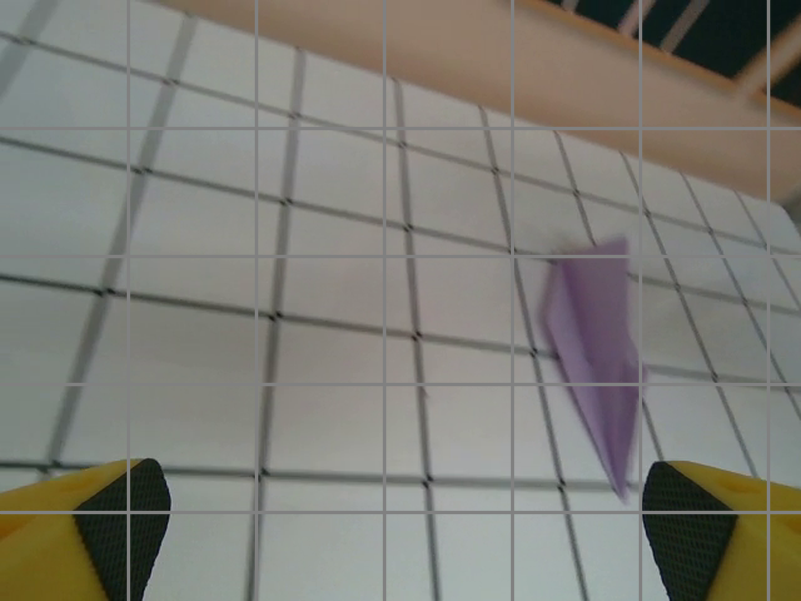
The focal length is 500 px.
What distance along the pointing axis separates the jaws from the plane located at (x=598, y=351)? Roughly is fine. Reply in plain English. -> Measured along the approach axis, the fingertips are short of the plane located at (x=598, y=351) by 11 inches.
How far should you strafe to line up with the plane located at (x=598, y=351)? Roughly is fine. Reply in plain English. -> The lateral shift required before the jaws line up with the plane located at (x=598, y=351) is 6 inches to the right.
